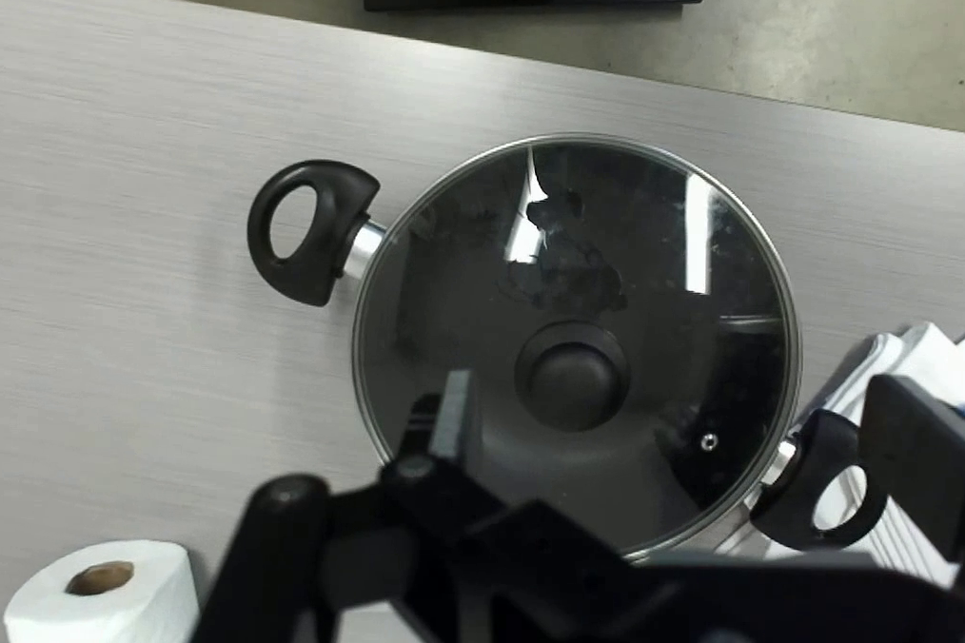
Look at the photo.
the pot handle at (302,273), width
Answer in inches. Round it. Somewhere near 2 in.
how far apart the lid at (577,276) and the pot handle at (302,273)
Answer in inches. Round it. About 6 in.
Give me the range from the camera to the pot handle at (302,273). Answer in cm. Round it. About 38 cm.
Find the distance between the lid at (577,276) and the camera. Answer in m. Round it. 0.38 m, roughly.
